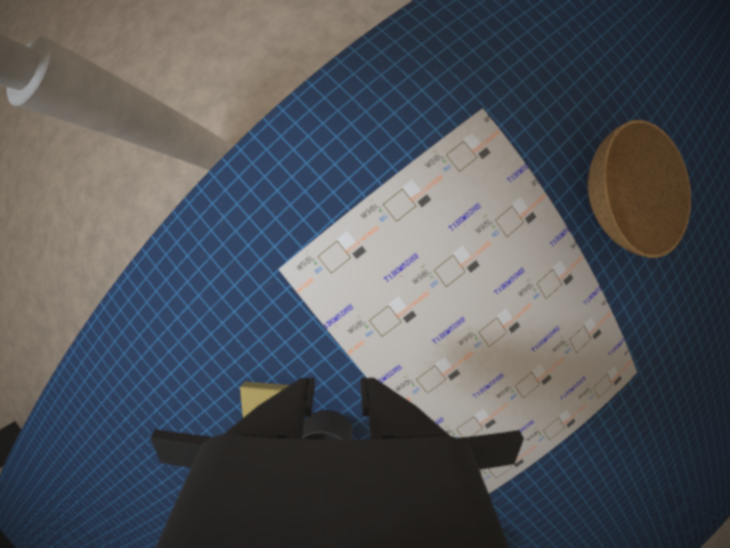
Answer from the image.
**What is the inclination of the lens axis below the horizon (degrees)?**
~83 deg.

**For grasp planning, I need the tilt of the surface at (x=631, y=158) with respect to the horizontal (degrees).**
~54 deg.

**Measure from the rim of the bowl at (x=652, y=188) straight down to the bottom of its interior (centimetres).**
~5.2 cm.

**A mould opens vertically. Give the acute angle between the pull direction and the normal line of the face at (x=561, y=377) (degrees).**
~0 deg.

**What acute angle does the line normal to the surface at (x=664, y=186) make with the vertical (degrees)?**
~66 deg.

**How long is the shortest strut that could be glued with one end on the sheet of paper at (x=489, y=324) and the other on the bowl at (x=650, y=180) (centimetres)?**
~2.7 cm.

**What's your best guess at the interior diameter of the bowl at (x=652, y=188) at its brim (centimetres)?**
~10.1 cm.

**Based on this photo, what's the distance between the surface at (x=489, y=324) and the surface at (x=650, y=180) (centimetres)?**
~20.2 cm.

